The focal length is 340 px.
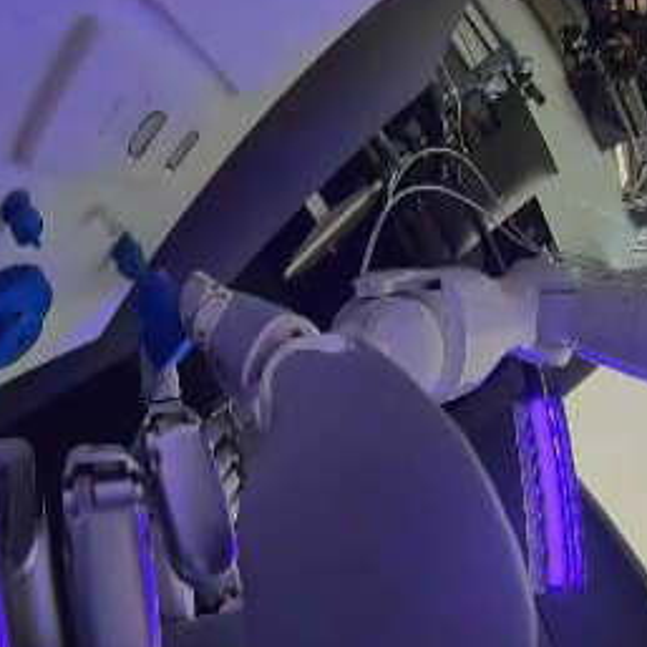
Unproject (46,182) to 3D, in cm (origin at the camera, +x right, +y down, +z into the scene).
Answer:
(-11.5, -5.7, 11.4)

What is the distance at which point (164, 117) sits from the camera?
0.15 m

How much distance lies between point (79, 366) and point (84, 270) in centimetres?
17.8

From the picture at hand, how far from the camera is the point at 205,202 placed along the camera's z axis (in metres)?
0.29

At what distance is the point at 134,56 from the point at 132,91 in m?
0.01

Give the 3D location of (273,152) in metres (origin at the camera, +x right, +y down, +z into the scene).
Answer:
(-0.044, -0.135, 0.323)

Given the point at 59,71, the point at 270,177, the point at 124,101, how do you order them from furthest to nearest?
the point at 270,177, the point at 124,101, the point at 59,71

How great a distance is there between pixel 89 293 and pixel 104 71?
17.0cm

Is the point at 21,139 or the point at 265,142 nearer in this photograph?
the point at 21,139

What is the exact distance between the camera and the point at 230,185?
304 mm

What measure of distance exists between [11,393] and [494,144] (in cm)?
157.5

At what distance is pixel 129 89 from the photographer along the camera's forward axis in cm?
11.6

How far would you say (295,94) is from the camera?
257 millimetres

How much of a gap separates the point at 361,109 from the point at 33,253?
0.39 metres

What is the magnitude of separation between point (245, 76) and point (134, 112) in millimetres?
72

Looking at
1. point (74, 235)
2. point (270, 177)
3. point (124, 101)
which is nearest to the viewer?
point (124, 101)

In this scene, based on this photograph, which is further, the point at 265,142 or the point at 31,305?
the point at 265,142

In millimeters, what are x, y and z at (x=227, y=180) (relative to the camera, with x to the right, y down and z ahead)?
(-81, -105, 292)

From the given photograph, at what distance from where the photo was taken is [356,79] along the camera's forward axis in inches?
12.62

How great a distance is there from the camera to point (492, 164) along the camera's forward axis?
1282 millimetres

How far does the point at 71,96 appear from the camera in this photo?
0.303ft

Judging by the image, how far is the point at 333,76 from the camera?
282 mm

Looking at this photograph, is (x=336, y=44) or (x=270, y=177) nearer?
(x=336, y=44)
